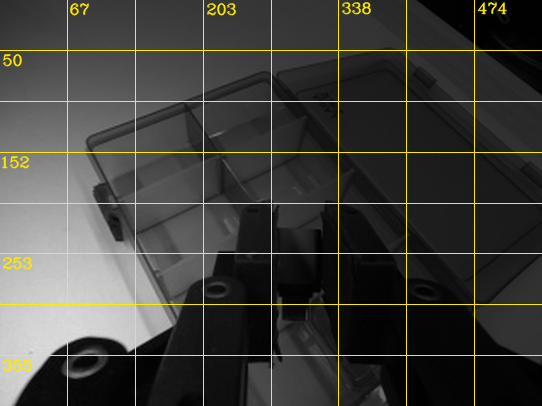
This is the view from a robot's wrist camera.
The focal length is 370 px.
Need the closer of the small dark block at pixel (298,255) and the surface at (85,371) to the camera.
the surface at (85,371)
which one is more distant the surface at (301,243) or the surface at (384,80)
the surface at (384,80)
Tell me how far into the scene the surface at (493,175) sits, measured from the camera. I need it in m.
about 0.276 metres
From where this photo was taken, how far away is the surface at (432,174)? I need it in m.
about 0.272 metres
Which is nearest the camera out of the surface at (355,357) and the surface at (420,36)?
the surface at (355,357)
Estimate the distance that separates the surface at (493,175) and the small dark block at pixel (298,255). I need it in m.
about 0.247 metres
